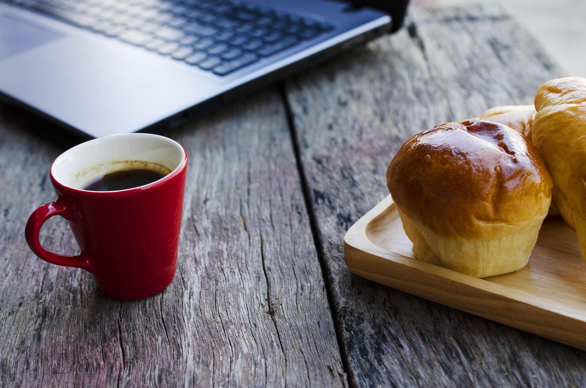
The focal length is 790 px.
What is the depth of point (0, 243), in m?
0.54
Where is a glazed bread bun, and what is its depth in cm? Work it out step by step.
Pixel: (471, 196)
Endpoints: (401, 147), (534, 242)
Size in the image = √((534 − 401)² + (242 − 147)²) = 163 px
Actual size ≈ 9.1 cm
Depth = focal length × actual size / size in the image = 790 × 9.1 / 163 = 44.1 cm
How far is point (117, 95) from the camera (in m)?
0.65
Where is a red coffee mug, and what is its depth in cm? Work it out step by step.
Pixel: (118, 215)
Endpoints: (111, 136), (125, 299)
Size in the image = √((125 − 111)² + (299 − 136)²) = 164 px
Actual size ≈ 9.5 cm
Depth = focal length × actual size / size in the image = 790 × 9.5 / 164 = 45.8 cm
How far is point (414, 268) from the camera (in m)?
0.45
